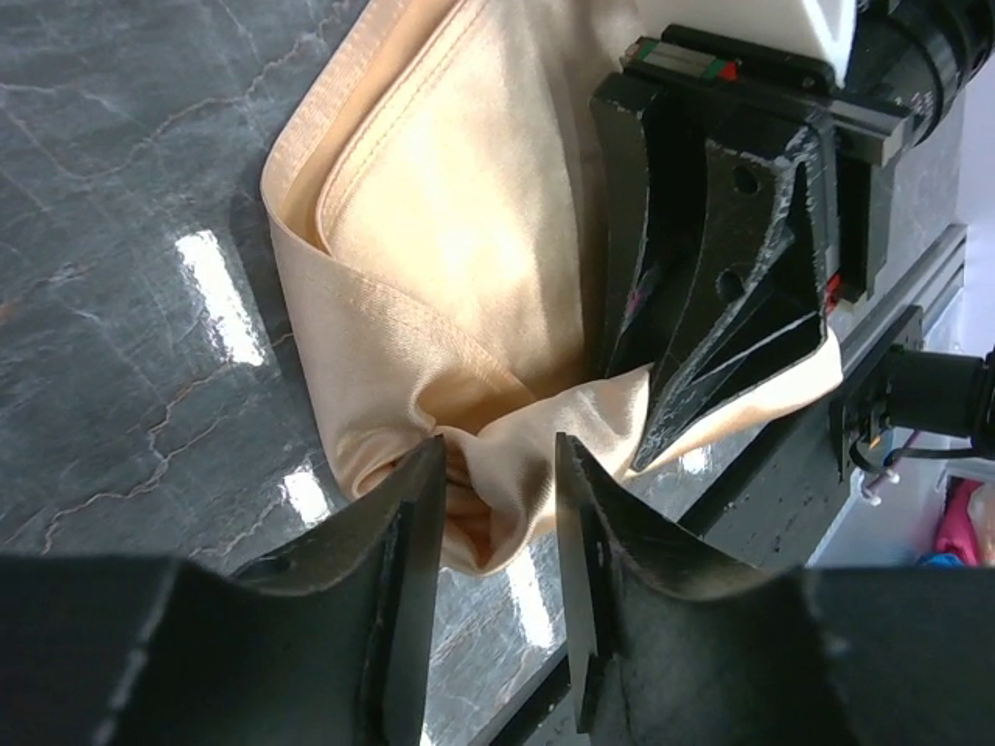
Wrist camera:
lateral correction for the cloth at (432, 195): 1.8 centimetres left.
approach-axis distance from the gripper tips to the cloth at (432, 195): 6.3 centimetres.
